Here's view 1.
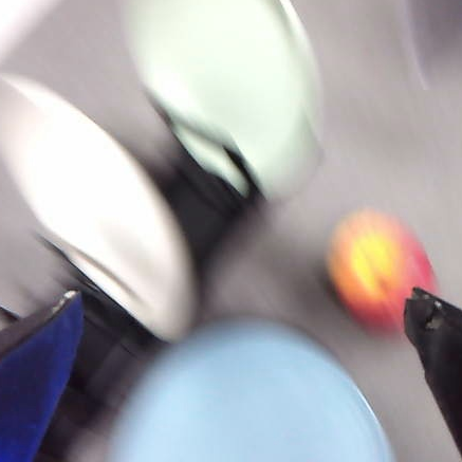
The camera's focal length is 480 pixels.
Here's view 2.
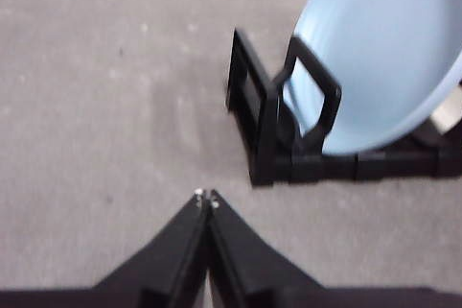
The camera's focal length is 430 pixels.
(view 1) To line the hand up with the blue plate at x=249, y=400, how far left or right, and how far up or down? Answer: Go 0.1 inches to the right and 8.0 inches down.
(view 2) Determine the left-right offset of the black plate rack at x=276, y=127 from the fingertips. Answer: 1.9 inches to the right, more or less.
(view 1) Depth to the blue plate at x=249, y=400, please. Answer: 14.9 inches or so.
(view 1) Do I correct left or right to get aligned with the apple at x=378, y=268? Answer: Pretty sure it's right.
